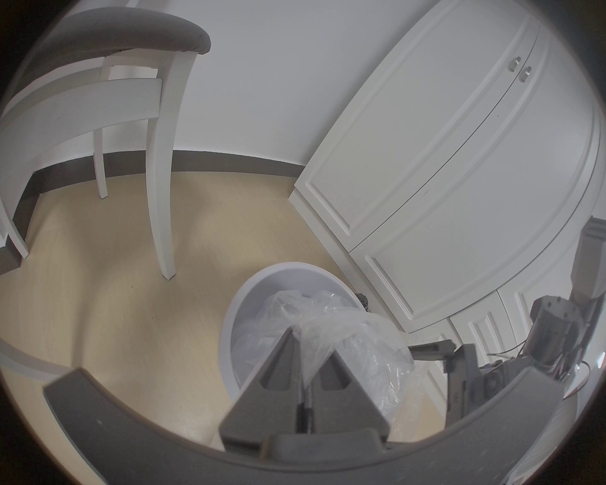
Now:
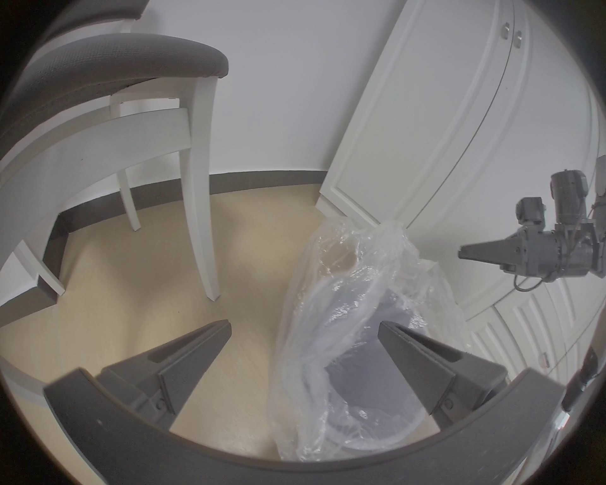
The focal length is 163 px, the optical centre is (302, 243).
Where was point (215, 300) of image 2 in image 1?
[170, 279]
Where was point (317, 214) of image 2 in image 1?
[288, 206]
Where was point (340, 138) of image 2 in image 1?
[325, 137]
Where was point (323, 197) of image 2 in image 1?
[297, 191]
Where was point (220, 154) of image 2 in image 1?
[199, 131]
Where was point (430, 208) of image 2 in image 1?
[397, 217]
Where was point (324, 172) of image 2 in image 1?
[301, 167]
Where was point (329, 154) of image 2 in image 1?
[311, 150]
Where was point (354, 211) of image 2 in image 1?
[324, 210]
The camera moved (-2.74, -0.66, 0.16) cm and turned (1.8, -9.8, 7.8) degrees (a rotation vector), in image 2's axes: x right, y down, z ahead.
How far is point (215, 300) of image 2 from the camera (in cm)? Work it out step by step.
In image 1: (170, 279)
Lens distortion: too large to triangulate
Estimated depth ≈ 36.0 cm
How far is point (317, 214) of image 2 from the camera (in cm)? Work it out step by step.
In image 1: (288, 206)
Lens distortion: small
Corrected for the turn = (288, 206) rotated by (-1.8, 9.8, -7.8) degrees = (311, 212)
Shift in x = 311 - 317 = -6 px, too small to triangulate
Estimated depth ≈ 77.4 cm
